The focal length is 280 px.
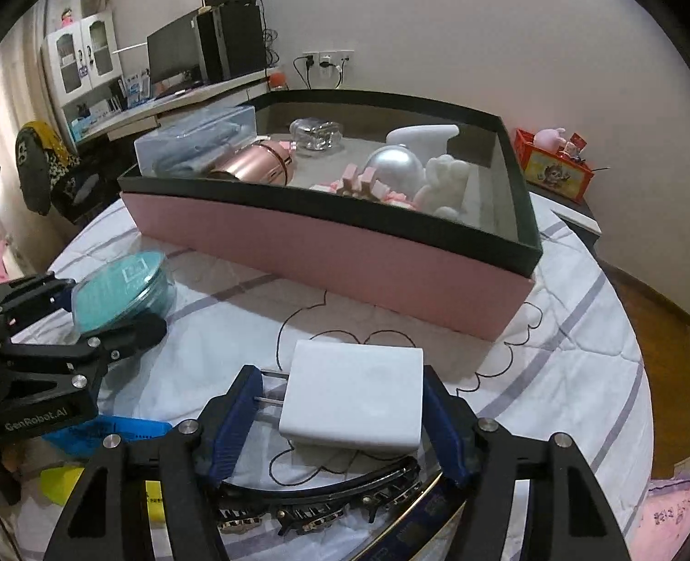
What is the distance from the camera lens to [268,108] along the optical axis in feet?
0.99

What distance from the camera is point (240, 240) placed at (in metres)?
0.15

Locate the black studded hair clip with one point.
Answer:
[323,498]

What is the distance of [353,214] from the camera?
111 millimetres

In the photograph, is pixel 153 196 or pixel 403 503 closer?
pixel 403 503

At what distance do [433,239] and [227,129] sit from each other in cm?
16.5

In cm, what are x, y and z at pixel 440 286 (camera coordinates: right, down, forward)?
(4.1, 0.2, 11.7)

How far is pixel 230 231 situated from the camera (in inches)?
5.84

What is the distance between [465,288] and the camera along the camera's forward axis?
11.2cm

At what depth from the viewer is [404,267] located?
11.8 centimetres

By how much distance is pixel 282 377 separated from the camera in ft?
0.39

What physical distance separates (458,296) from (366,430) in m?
0.07

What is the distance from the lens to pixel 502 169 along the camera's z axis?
182 mm

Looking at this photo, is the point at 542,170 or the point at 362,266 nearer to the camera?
the point at 362,266

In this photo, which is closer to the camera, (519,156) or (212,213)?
(212,213)

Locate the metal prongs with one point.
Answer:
(274, 401)

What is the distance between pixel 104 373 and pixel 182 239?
11.1 centimetres

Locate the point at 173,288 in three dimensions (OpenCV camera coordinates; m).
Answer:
(-0.104, 0.004, 0.149)

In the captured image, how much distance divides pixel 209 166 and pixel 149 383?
14.0cm

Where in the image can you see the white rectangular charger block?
(355, 398)
